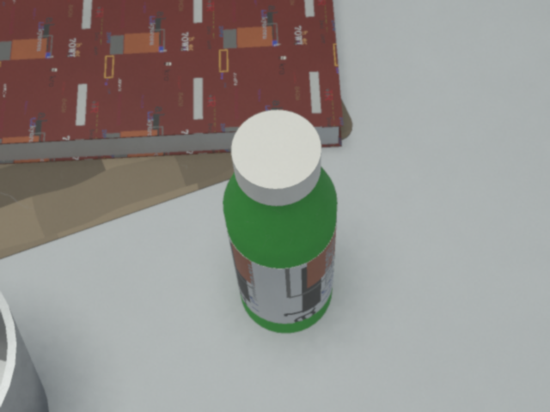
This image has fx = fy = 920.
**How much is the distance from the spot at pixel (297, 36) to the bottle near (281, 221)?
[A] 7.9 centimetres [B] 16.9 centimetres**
[B]

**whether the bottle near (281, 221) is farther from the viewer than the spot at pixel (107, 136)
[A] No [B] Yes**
[A]

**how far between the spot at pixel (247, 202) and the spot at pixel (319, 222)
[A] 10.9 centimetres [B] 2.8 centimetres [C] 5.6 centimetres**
[B]

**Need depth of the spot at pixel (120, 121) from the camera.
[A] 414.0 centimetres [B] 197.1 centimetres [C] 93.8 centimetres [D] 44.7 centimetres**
[D]

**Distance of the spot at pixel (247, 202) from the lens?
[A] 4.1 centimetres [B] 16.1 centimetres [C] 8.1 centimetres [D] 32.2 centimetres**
[D]

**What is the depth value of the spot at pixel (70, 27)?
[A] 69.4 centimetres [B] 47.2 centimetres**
[B]

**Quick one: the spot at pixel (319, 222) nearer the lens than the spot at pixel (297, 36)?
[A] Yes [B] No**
[A]

